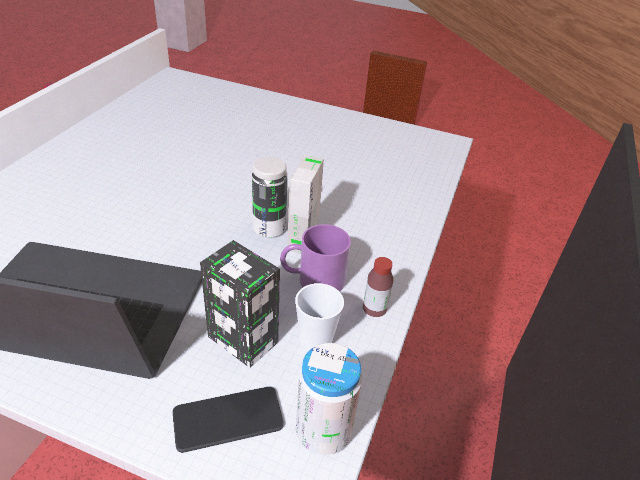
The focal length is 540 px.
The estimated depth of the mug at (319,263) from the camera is 0.912 m.
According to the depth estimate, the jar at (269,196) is 1.004 m from the camera.
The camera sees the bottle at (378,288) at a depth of 0.888 m.
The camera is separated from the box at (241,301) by 0.748 m.
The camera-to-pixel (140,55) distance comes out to 1.526 m.
